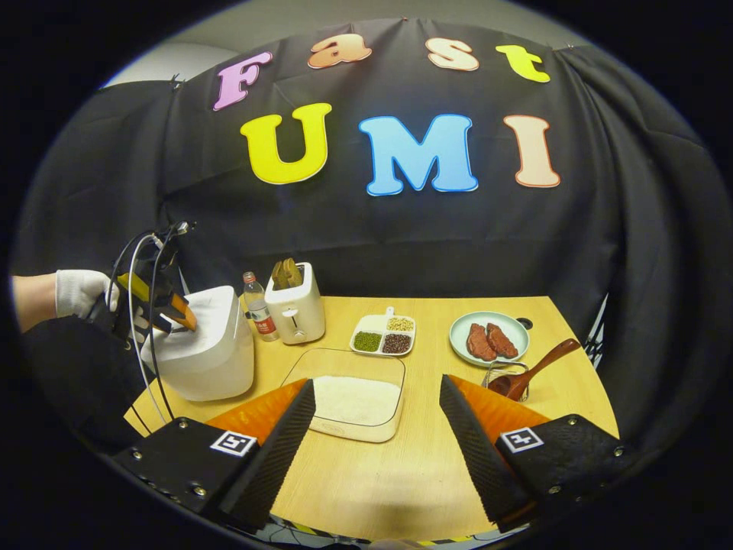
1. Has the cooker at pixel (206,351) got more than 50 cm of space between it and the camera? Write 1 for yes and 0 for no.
0
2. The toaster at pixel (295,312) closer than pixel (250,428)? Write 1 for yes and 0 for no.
0
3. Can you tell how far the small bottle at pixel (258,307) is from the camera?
57.4 cm.
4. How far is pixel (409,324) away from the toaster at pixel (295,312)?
29.3 cm.
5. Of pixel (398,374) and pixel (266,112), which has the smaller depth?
Pixel (398,374).
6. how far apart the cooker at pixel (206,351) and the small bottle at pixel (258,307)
22.4 cm.
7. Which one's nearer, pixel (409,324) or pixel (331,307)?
Pixel (409,324).
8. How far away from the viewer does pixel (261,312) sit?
57.9 cm.
